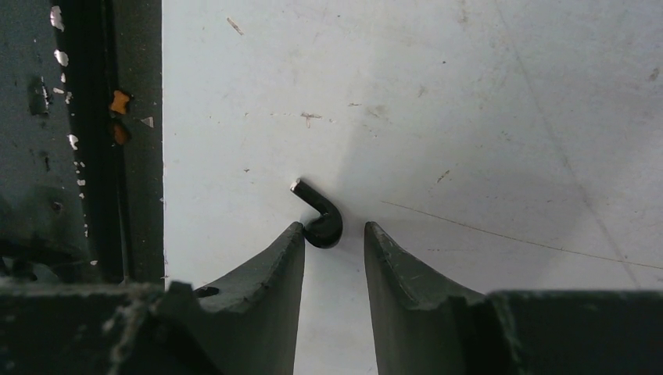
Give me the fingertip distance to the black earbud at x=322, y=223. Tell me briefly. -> The Euclidean distance from the gripper fingertips to the black earbud at x=322, y=223 is 0.5 cm.
